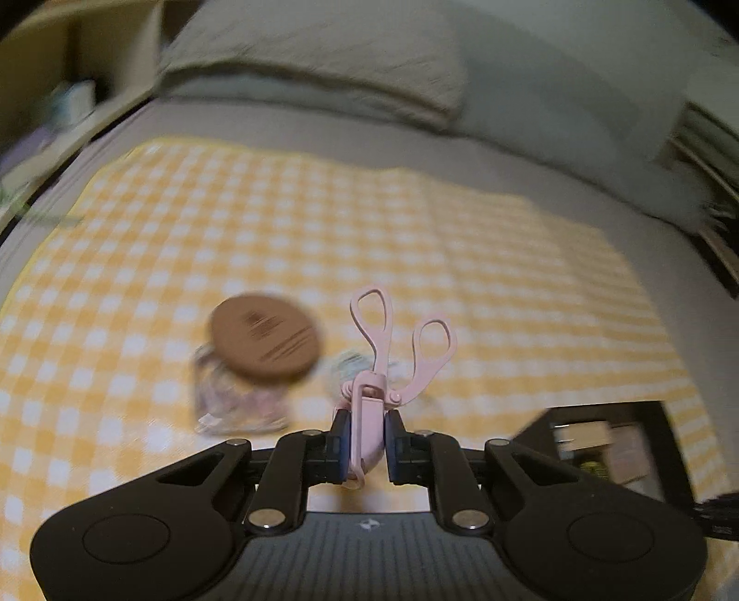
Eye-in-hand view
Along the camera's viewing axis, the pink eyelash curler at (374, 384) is 15 cm out.
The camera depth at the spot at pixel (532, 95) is 79 cm.
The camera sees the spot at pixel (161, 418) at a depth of 21 cm.
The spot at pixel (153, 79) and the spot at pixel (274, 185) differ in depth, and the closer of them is the spot at pixel (274, 185).
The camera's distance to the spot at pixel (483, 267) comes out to 44 cm.
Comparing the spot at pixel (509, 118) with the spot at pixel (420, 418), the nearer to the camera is the spot at pixel (420, 418).
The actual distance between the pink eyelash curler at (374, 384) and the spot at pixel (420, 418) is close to 15 cm.
